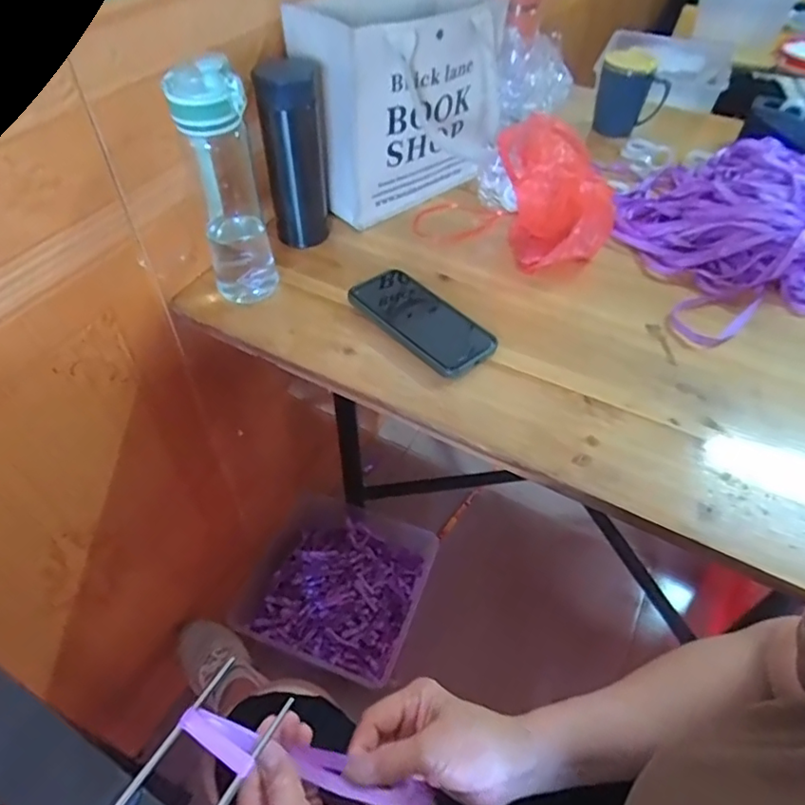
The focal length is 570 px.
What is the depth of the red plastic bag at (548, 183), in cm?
67.1
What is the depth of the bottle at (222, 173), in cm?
57.6
